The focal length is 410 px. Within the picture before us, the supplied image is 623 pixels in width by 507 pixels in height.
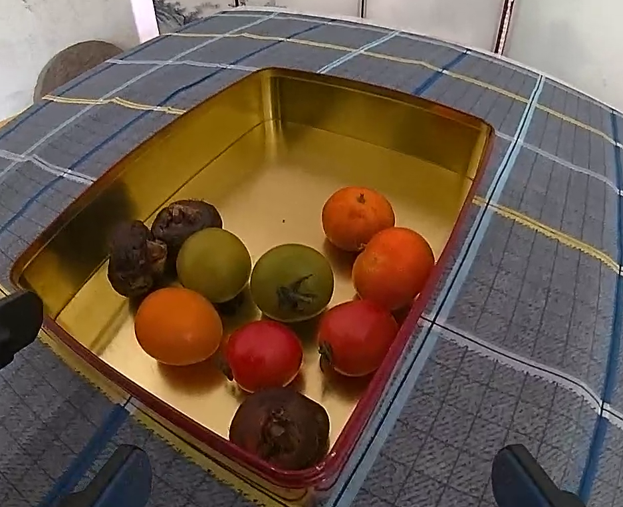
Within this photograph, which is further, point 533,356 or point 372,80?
point 372,80

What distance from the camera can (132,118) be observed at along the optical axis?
1.160ft

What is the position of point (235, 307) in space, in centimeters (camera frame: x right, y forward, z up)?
(-3.7, 19.7, -2.6)

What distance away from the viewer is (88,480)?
139 mm

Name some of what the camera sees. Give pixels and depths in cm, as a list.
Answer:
- smooth orange fruit [177,326]: 16.3 cm

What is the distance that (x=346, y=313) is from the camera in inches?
6.46

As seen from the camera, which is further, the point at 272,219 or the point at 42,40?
the point at 42,40

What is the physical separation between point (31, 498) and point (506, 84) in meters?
0.539

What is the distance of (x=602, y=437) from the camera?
5.64 inches

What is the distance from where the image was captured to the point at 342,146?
292 mm

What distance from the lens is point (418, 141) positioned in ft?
0.889

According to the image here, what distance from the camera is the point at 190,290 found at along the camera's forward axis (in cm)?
17.6

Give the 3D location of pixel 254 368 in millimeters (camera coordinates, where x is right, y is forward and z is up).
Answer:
(-22, 150, -43)

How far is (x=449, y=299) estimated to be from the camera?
201 millimetres

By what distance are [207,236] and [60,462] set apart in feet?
0.419

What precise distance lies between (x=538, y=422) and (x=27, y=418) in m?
0.246

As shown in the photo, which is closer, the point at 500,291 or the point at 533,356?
the point at 533,356

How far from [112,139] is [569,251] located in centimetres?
37.0
